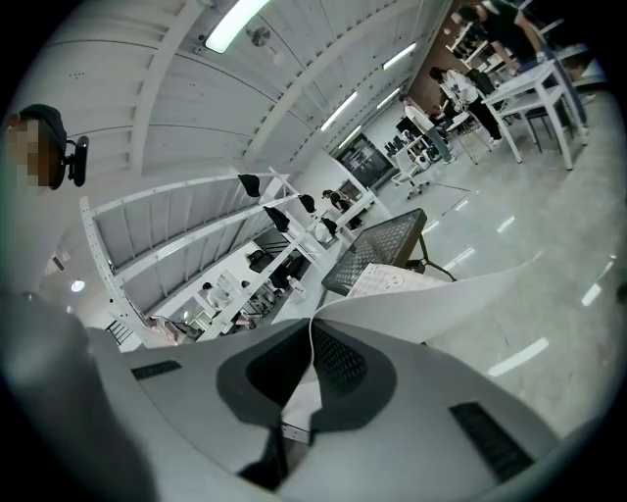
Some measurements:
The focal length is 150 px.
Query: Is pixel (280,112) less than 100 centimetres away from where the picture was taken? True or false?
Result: False.
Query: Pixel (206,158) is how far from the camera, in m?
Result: Approximately 1.510 metres.
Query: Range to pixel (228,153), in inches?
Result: 69.2 inches.
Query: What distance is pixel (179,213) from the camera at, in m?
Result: 0.863 metres, roughly.
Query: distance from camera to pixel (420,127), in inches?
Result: Pixel (420,127) sits about 67.7 inches away.
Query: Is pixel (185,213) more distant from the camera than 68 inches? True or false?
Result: False.
